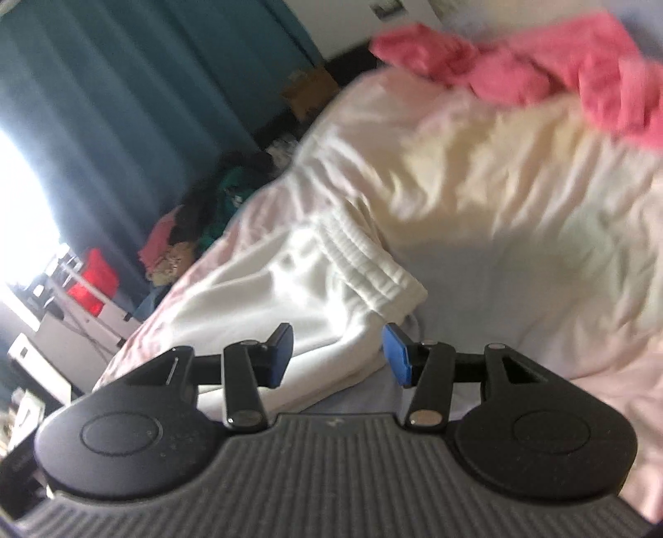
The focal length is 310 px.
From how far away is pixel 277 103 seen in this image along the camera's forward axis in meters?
1.570

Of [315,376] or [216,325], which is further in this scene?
[216,325]

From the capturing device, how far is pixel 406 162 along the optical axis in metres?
0.463

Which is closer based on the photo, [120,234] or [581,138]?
[581,138]

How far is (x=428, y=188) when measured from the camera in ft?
1.289

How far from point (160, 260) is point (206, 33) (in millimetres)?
1233

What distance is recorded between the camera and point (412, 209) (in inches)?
15.26

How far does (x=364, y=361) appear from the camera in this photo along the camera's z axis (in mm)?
234

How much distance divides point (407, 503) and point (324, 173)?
1.799 feet

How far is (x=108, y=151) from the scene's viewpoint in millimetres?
1163

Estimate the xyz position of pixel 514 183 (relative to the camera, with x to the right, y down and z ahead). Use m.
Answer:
(0.205, -0.088, 0.309)

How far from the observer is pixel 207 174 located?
148.2cm

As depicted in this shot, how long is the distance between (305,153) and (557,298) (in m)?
0.575

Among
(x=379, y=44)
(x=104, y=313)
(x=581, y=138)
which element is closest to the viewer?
(x=581, y=138)

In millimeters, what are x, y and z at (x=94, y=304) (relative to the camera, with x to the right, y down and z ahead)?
(-1035, 193, 1002)

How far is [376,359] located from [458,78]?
0.594 m

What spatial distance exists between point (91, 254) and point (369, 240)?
1291mm

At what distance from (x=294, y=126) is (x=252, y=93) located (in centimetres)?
30.9

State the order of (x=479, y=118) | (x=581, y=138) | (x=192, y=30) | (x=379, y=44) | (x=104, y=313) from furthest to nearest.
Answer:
(x=192, y=30) > (x=104, y=313) > (x=379, y=44) > (x=479, y=118) > (x=581, y=138)

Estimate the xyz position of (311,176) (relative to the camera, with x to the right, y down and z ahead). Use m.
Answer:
(-0.049, -0.157, 0.567)

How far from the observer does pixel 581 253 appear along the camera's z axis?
0.212 meters

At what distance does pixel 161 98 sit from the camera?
4.050ft
